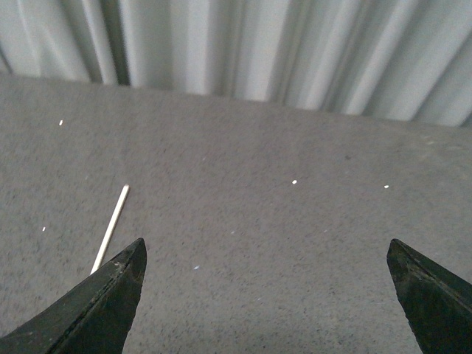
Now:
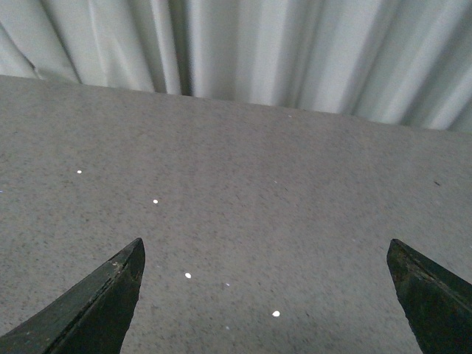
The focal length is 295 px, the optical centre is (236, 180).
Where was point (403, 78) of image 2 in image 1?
[318, 68]
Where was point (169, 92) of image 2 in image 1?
[105, 82]
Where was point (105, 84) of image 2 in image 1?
[38, 73]
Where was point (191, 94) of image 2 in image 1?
[128, 83]
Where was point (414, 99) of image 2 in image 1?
[331, 88]
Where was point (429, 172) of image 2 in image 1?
[341, 149]
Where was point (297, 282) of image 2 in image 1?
[216, 240]
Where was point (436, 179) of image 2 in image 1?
[346, 154]
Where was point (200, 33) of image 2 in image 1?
[131, 23]
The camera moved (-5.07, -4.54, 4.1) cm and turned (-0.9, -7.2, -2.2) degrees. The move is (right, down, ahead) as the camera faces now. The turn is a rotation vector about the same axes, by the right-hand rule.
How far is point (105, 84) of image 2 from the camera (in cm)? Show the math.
Same point in image 1: (38, 73)
Lens distortion: small
Without the rotation = (38, 73) rotated by (0.9, 7.2, 2.2) degrees = (91, 69)
Disparity in y = 69 - 84 = -15 px
Pixels from centre = 69 - 180 = -111 px
Depth = (focal length · move down - pixels from centre · move ahead) / disparity = (295 · (-4.54) - (-111) · 4.1) / (-15) = (-1339.3 - (-455.1)) / (-15) = -884.2 / (-15) = 58.9 cm
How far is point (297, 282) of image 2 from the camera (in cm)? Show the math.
Same point in image 1: (216, 240)
Lens distortion: small
Without the rotation = (216, 240) rotated by (0.9, 7.2, 2.2) degrees = (251, 235)
Disparity in y = 235 - 282 = -47 px
Pixels from centre = 235 - 180 = 55 px
Depth = (focal length · move down - pixels from centre · move ahead) / disparity = (295 · (-4.54) - 55 · 4.1) / (-47) = (-1339.3 - 225.5) / (-47) = -1564.8 / (-47) = 33.3 cm
